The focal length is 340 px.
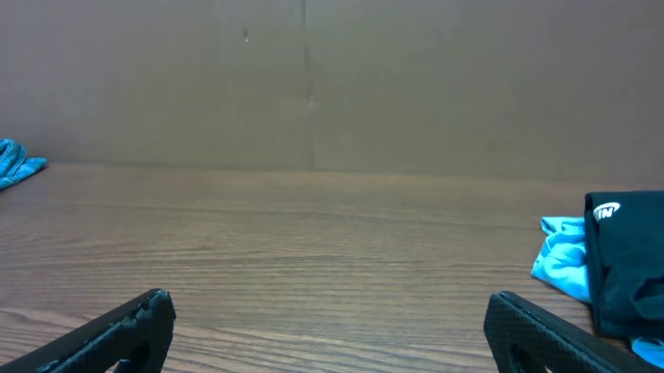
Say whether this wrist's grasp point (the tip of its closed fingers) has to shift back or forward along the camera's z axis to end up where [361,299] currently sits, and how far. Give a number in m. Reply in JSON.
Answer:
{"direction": "forward", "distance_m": 0.251}

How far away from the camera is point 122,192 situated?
58.9cm

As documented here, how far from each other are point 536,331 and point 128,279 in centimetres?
42.2

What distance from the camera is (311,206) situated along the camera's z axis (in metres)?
0.526

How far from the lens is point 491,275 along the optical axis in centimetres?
37.4

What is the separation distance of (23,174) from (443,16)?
2.667ft

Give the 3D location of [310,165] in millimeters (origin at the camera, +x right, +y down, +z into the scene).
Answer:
(-35, -38, 644)

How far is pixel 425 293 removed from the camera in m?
0.351

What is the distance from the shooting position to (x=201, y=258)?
1.356 ft

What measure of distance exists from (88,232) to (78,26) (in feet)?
1.246

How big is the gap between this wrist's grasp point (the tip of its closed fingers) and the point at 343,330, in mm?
240

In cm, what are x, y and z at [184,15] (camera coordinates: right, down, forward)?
(-24.1, -28.3, 55.5)

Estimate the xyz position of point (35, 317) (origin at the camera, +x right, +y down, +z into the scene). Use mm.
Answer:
(-293, 132, 333)

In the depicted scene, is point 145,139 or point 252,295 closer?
point 252,295

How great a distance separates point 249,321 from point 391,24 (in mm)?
463

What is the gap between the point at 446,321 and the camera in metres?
0.317

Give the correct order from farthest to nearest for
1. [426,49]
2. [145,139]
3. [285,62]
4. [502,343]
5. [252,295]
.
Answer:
[145,139]
[285,62]
[426,49]
[252,295]
[502,343]

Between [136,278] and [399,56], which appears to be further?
[399,56]

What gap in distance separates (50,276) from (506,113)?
679mm

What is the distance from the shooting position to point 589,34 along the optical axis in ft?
1.600

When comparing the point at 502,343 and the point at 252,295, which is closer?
the point at 502,343

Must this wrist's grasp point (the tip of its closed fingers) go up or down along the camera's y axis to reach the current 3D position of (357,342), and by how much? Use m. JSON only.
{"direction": "down", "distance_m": 0.106}

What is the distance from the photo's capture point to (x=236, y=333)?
312mm

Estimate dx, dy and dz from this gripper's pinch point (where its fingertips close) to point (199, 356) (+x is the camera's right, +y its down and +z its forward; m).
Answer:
(-0.112, 0.115, 0.195)

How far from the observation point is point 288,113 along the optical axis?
1.987ft

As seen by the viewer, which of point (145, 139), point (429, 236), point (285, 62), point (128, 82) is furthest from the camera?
point (145, 139)

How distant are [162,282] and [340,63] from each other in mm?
414
